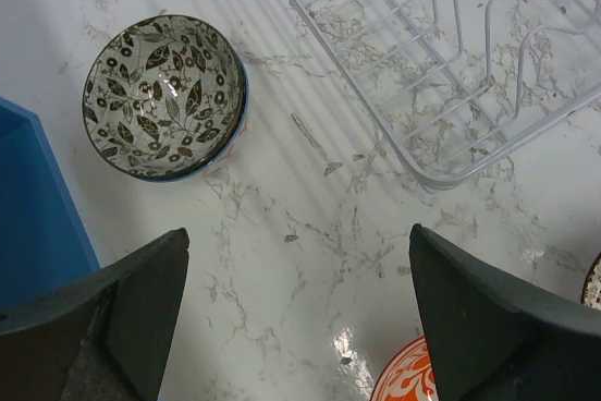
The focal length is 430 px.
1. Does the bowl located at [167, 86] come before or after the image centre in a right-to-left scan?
After.
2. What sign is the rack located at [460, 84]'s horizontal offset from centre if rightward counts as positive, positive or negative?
Positive.
